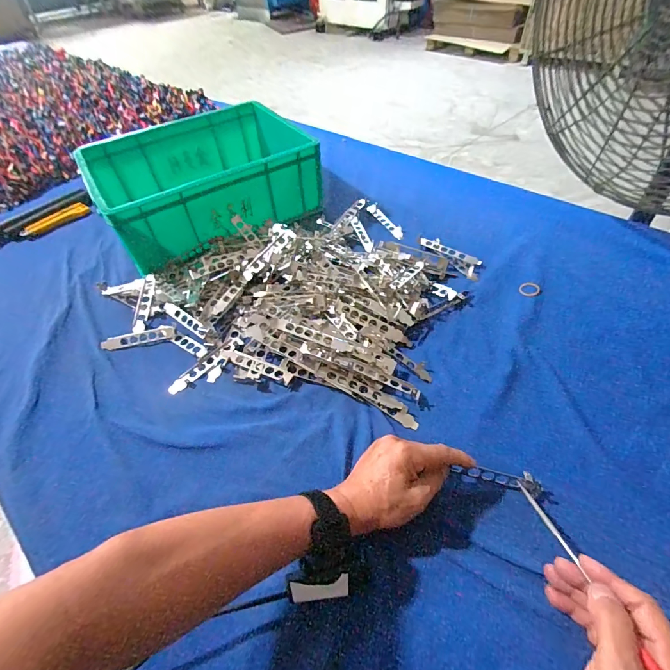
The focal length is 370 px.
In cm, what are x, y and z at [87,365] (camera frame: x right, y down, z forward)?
(-38.1, 4.7, 56.4)

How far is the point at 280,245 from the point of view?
625 mm

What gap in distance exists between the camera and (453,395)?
48.6 cm

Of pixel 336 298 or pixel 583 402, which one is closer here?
pixel 583 402

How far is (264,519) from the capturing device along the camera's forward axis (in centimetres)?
29.7

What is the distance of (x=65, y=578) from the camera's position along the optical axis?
0.204m

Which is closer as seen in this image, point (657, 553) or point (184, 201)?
point (657, 553)

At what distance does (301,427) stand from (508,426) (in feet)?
0.846

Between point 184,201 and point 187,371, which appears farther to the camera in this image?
point 184,201

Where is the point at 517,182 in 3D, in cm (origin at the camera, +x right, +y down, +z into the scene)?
(110.1, -91.9, 221.6)

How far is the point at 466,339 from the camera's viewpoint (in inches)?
21.41

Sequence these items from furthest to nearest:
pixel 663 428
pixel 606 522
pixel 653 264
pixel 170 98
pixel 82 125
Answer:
1. pixel 170 98
2. pixel 82 125
3. pixel 653 264
4. pixel 663 428
5. pixel 606 522

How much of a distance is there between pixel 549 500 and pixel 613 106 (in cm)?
59.2

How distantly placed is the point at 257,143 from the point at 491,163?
2081 mm

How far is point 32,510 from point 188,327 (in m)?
0.295

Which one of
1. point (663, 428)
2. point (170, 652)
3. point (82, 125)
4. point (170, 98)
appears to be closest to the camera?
point (170, 652)

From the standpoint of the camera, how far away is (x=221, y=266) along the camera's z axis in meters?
0.632

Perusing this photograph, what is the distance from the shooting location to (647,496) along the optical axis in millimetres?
385

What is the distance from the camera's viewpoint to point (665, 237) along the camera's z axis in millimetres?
666

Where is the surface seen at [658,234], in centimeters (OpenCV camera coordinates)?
(59.6, -18.6, 67.5)

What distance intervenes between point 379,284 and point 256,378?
242 millimetres

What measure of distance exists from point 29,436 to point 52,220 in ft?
1.867

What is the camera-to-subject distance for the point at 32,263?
76.5 centimetres
